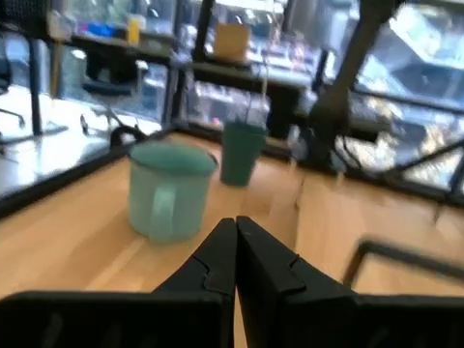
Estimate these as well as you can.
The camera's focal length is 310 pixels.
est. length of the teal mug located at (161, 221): 138 millimeters
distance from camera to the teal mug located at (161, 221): 327 millimeters
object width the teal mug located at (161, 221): 92 millimeters
